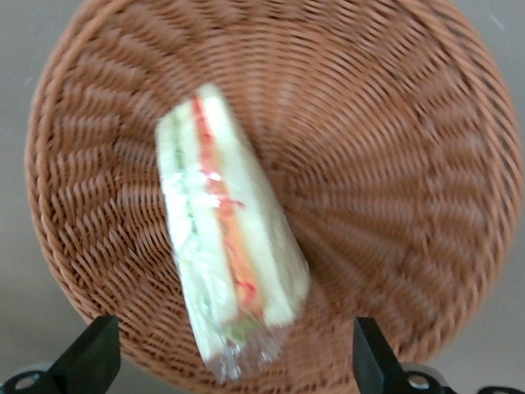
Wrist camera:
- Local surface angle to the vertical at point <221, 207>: 49°
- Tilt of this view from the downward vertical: 16°
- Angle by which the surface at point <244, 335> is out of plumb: 73°
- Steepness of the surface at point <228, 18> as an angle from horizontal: 52°
